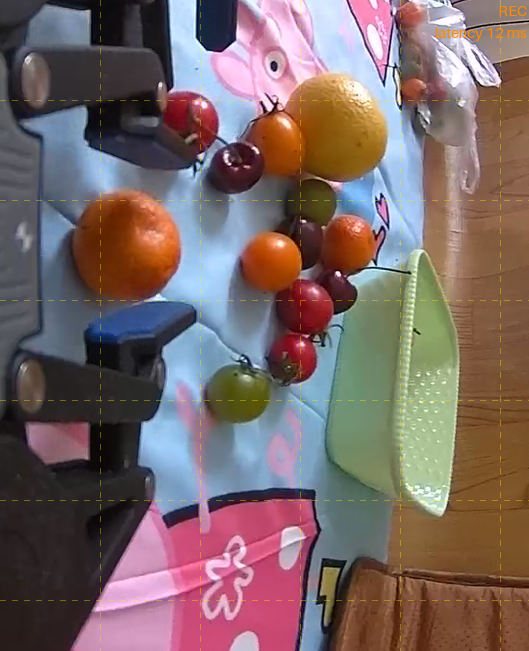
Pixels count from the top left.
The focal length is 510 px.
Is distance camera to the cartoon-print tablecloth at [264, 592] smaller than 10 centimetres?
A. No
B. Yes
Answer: A.
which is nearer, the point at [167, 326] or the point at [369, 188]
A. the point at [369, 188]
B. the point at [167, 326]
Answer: B.
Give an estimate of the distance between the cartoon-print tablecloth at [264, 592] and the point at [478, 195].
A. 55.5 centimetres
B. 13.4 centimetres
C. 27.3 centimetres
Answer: A.
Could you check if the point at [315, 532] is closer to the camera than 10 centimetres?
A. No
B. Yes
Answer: A.
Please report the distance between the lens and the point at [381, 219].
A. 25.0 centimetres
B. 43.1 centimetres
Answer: B.
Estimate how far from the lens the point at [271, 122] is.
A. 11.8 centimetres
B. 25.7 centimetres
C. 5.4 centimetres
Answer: B.
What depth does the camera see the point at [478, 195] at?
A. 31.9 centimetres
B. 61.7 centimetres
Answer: B.
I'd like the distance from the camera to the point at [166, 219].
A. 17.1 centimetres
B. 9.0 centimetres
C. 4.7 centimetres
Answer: A.
